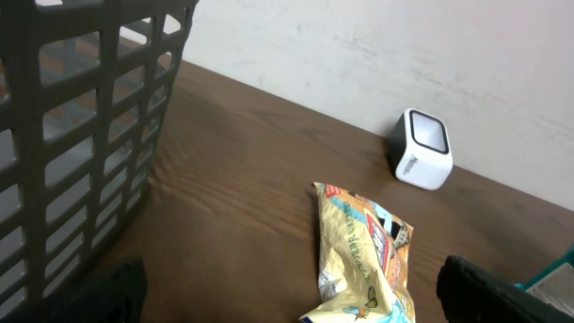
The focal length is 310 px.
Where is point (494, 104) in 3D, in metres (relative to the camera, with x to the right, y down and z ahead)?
(0.396, -0.108, 0.575)

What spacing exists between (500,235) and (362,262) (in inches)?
14.68

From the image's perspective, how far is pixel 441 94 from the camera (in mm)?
576

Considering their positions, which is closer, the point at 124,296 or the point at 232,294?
the point at 124,296

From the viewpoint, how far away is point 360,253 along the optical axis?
0.255 metres

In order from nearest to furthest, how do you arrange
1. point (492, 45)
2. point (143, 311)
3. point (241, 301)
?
point (143, 311) < point (241, 301) < point (492, 45)

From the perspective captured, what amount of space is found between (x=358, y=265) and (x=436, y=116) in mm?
456

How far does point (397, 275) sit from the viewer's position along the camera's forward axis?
29.4 centimetres

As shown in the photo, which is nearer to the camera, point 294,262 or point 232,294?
point 232,294

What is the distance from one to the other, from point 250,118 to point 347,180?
18.7 cm

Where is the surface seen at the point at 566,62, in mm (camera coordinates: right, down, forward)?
(483, -171, 521)

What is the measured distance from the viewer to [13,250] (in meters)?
0.136

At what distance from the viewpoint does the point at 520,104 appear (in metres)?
0.569

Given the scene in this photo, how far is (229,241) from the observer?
0.300 meters

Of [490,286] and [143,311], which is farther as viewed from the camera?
[143,311]

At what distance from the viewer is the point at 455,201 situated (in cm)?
52.8

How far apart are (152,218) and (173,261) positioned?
2.04 inches

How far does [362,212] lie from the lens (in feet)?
0.987

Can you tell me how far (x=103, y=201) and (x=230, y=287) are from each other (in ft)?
0.408

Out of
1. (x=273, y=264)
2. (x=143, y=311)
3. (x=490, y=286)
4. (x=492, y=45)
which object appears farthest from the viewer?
(x=492, y=45)

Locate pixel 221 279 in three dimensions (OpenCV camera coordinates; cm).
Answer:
(-5.7, 10.3, 26.6)

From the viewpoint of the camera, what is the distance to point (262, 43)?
566 mm

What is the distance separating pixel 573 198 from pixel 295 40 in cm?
70.1
